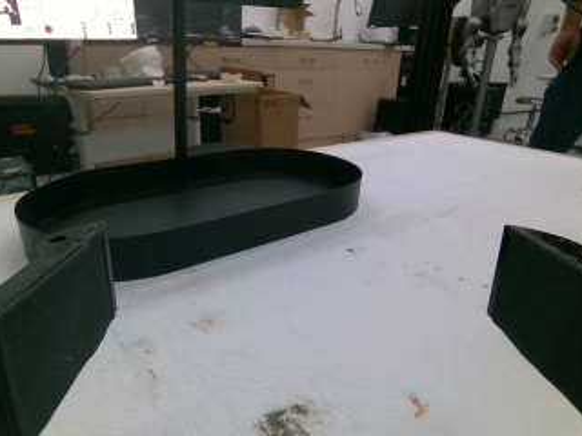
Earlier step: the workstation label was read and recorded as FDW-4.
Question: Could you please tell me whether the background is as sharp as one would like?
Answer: No, the background looks rather soft and lacks fine detail.

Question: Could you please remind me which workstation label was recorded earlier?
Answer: FDW-4

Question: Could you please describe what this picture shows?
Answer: A gripper's two dark jaws reach over a marked white tabletop with a black oval tray-like object on it, with a cluttered workspace and part of a person in the background.

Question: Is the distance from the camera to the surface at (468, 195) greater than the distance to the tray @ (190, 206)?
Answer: Yes

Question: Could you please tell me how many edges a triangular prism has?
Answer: Nine edges

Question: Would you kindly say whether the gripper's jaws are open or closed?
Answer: Open, with a wide gap

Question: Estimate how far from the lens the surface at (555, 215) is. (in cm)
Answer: The depth is 38.5 cm.

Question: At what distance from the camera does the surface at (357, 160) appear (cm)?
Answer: It's roughly 53.7 cm from the lens.

